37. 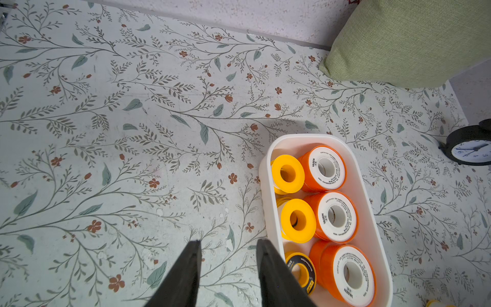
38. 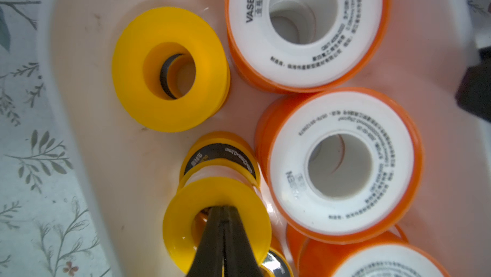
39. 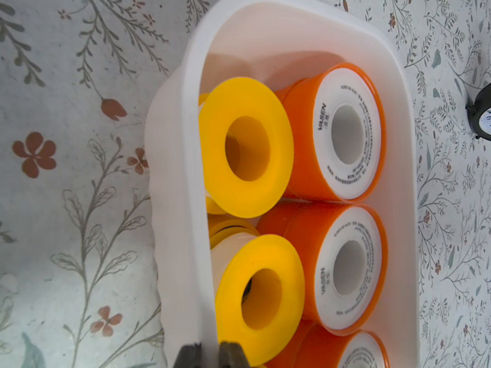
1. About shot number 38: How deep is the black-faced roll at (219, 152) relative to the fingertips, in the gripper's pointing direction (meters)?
0.028
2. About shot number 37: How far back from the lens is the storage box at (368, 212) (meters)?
0.268
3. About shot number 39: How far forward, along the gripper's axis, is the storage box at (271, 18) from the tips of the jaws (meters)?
0.081
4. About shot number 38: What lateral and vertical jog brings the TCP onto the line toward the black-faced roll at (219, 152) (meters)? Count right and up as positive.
[-0.005, 0.018]
